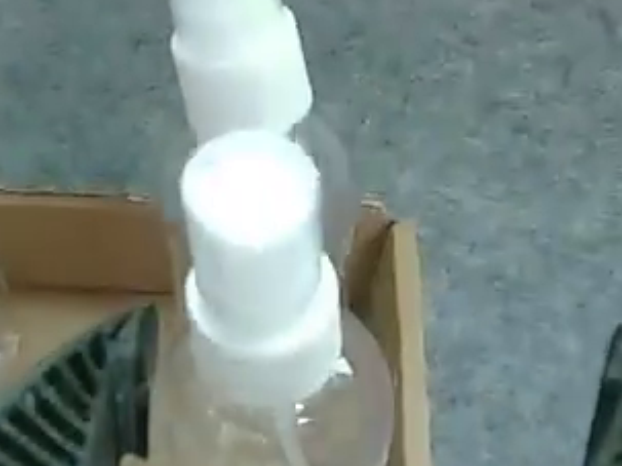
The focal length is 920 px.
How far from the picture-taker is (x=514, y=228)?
28.2 centimetres

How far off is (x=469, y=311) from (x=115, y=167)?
11.8 cm

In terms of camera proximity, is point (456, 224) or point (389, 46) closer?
point (456, 224)

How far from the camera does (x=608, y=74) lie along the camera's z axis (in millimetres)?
316

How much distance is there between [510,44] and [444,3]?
0.029 meters

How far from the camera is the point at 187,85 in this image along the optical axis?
0.525 feet

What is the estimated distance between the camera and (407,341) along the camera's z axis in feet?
0.712

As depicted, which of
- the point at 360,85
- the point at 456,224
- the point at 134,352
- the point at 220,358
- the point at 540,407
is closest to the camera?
the point at 134,352

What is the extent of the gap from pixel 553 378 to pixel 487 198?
0.059 m

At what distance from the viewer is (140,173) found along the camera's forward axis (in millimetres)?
291

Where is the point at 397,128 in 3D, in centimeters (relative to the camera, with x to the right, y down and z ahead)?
(2.8, -3.4, 30.2)

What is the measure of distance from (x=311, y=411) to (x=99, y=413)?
46 mm

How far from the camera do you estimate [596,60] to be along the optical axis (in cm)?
32.0

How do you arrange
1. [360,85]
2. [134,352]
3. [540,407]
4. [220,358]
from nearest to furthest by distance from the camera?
1. [134,352]
2. [220,358]
3. [540,407]
4. [360,85]

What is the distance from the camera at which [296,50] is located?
162mm

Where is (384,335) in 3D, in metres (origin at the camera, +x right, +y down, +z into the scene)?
(0.018, 0.025, 0.232)

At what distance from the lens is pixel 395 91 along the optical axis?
311 millimetres

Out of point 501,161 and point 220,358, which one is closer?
point 220,358

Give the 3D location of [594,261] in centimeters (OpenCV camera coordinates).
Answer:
(8.2, 0.8, 27.6)

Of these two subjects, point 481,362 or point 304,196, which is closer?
point 304,196

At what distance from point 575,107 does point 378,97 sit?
0.064 m

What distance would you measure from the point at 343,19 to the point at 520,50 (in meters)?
0.062

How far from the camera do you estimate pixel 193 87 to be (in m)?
0.159
